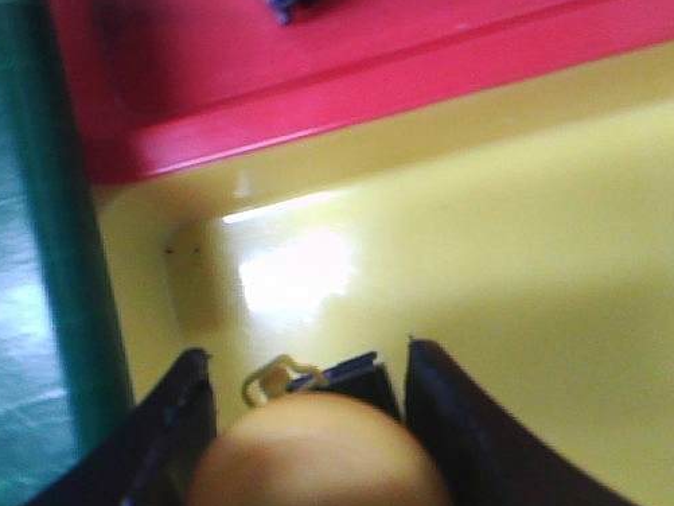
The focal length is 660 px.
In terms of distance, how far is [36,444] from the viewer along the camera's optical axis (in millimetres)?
143

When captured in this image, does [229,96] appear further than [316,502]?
Yes

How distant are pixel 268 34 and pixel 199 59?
0.92 inches

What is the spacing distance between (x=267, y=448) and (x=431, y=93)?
0.365 feet

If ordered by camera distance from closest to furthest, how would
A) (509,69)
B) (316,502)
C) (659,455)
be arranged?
(316,502) → (509,69) → (659,455)

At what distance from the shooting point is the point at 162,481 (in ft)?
0.255

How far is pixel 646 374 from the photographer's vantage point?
0.196 m

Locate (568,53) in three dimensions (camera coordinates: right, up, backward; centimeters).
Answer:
(5.8, 5.0, -16.8)

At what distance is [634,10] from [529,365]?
0.100m

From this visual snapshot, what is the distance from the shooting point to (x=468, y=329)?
0.201 m

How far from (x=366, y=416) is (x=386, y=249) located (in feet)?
0.366

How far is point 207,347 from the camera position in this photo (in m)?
0.209

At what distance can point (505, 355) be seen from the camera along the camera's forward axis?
7.88 inches

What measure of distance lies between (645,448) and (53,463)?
6.17 inches

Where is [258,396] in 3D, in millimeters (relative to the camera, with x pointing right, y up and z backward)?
(-24, -44, -204)

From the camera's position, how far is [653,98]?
0.634 ft

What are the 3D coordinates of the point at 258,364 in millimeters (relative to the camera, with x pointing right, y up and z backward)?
(-24, -34, -208)

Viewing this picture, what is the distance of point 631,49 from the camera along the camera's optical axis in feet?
0.548

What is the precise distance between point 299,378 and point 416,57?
0.299 ft

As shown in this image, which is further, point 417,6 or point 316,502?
point 417,6

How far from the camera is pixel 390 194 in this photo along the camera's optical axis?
0.667ft

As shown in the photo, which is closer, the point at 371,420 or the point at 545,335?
the point at 371,420

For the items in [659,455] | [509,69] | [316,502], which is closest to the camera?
[316,502]
